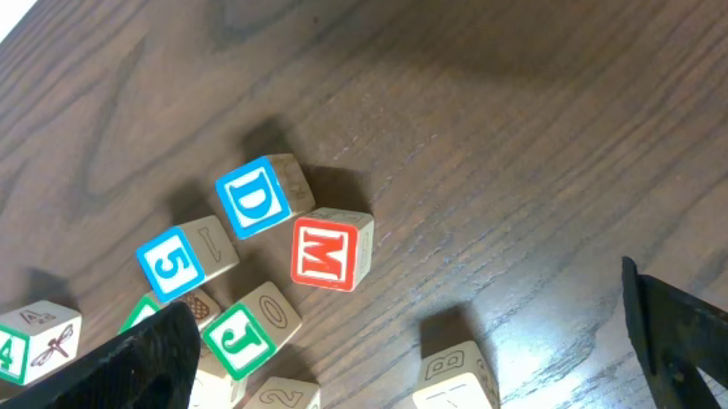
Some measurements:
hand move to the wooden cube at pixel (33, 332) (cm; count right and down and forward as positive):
-20, 10, 10
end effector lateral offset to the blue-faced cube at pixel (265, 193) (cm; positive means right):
-6
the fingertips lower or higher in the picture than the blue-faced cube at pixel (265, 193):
lower
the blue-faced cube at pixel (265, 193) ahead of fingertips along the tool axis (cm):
10
